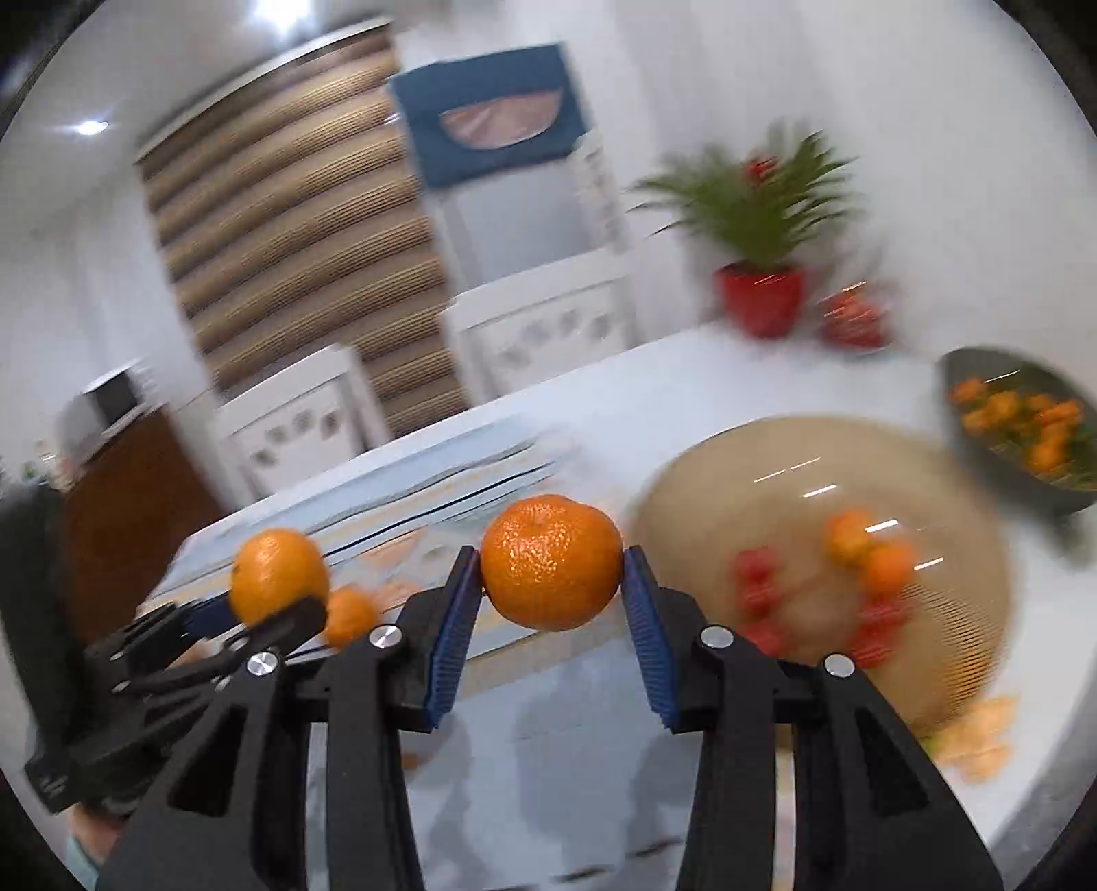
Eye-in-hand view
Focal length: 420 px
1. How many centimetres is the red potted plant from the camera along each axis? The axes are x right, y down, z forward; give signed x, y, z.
(32.2, -36.1, 47.1)
